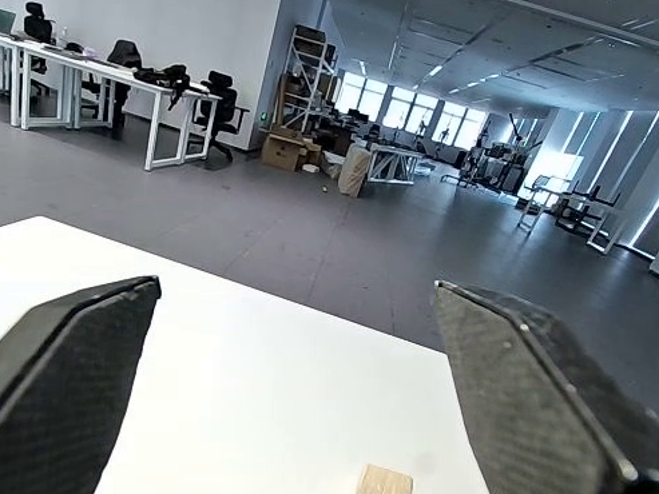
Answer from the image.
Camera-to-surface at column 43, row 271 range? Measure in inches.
~15.7 inches
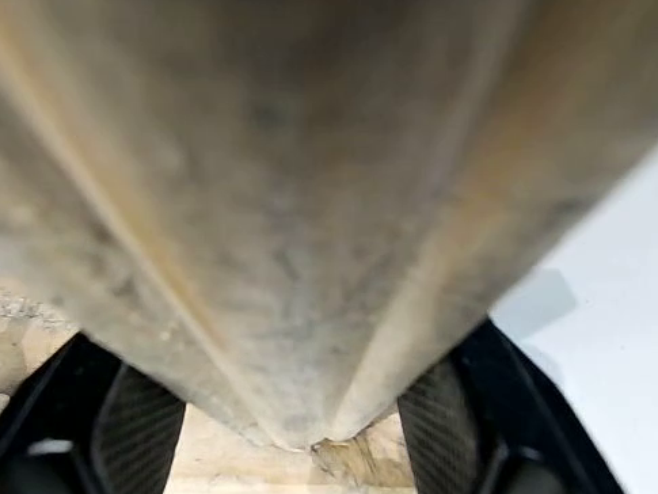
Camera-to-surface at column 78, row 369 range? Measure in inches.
~2.3 inches
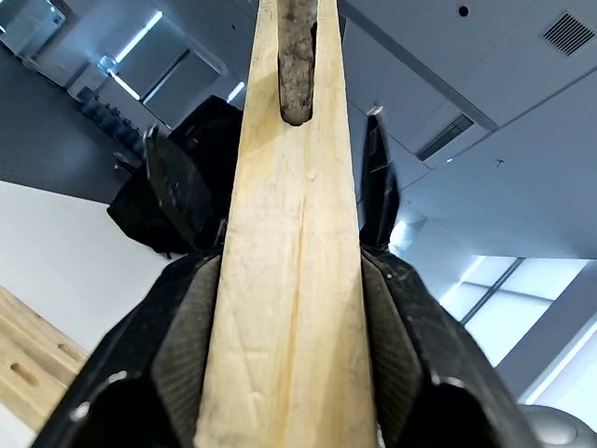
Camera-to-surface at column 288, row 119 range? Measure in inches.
~4.1 inches
